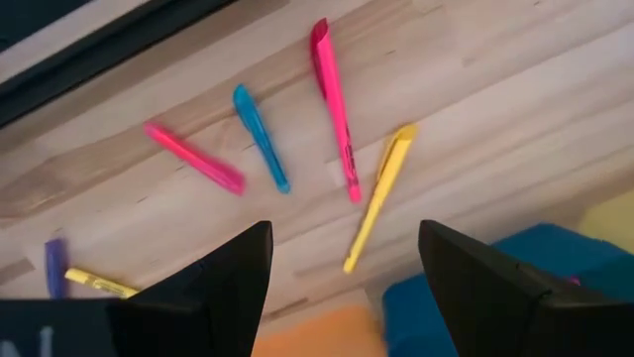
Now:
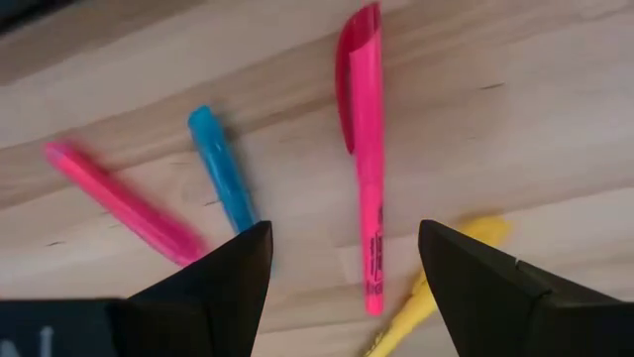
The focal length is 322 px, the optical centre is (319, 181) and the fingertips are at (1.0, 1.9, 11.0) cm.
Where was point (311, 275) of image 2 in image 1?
[313, 186]
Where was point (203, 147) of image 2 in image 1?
[242, 111]
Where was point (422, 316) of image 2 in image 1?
[385, 195]
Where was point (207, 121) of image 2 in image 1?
[243, 94]
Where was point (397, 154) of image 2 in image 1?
[351, 96]
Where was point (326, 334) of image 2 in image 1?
[328, 230]
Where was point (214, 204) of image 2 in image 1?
[250, 147]
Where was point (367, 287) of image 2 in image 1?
[348, 182]
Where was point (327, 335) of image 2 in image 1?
[328, 231]
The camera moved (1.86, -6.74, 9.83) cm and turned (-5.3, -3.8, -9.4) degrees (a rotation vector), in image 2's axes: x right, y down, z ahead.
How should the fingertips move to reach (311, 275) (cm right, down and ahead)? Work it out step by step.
Match in image 1: (313, 186)
Lens distortion: small
Without the rotation = (313, 186) rotated by (5.3, 3.8, 9.4) degrees = (336, 157)
Parallax in y = 157 - 275 = -118 px
Pixels from centre = 157 - 181 = -24 px
Depth = (focal length × move down - pixels from centre × move ahead) / parallax = (322 × (-6.74) - (-24) × 9.83) / (-118) = (-2170.28 - (-235.92)) / (-118) = -1934.36 / (-118) = 16.4 cm
Right of the camera = (x - centre x) × depth / focal length = (311 - 319) × 16.4 / 322 = -0.4 cm
Down from the camera = (y - centre y) × depth / focal length = (275 - 181) × 16.4 / 322 = 4.8 cm
From the fingertips = (right, down, depth) - fingertips = (-0.4, 4.8, 16.4) - (1.0, 1.9, 11.0) = (-1.4, 2.9, 5.4) cm
If I closed now, would that point be between the fingertips? no
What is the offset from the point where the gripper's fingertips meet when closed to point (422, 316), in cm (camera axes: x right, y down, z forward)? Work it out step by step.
Match in image 1: (385, 195)
Lens distortion: small
Without the rotation = (385, 195) rotated by (5.3, 3.8, 9.4) degrees = (407, 178)
Parallax in y = 178 - 316 = -138 px
Pixels from centre = 178 - 181 = -3 px
Depth = (focal length × move down - pixels from centre × move ahead) / parallax = (322 × (-6.74) - (-3) × 9.83) / (-138) = (-2170.28 - (-29.49)) / (-138) = -2140.79 / (-138) = 15.5 cm
Right of the camera = (x - centre x) × depth / focal length = (422 - 319) × 15.5 / 322 = 5.0 cm
Down from the camera = (y - centre y) × depth / focal length = (316 - 181) × 15.5 / 322 = 6.5 cm
From the fingertips = (right, down, depth) - fingertips = (5.0, 6.5, 15.5) - (1.0, 1.9, 11.0) = (4.0, 4.6, 4.5) cm
If I closed now, would that point be between the fingertips? no
